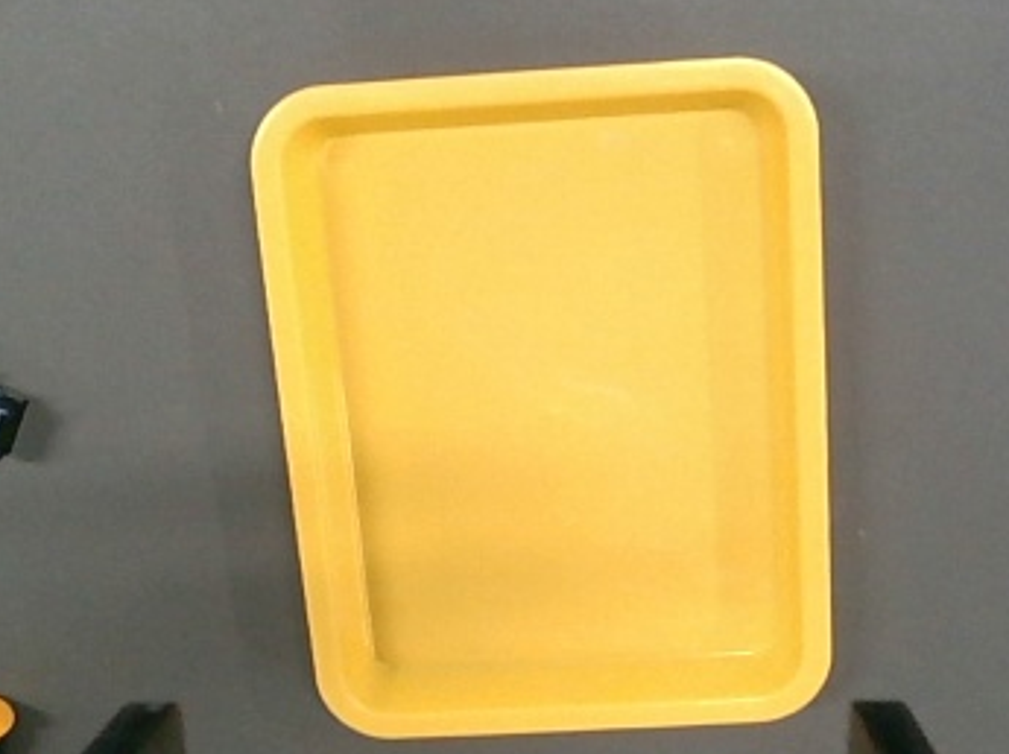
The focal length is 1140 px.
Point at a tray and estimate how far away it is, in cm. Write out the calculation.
Location: (545, 279)
Edges: (529, 70), (568, 730)
Span in pixels = √((568 − 529)² + (730 − 70)²) = 661 px
True span ≈ 33.4 cm
Distance = focal length × true span ÷ span in pixels = 1140 × 33.4 ÷ 661 = 57.6 cm
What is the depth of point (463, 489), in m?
0.590
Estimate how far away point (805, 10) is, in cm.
53.6
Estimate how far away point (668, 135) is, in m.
0.549
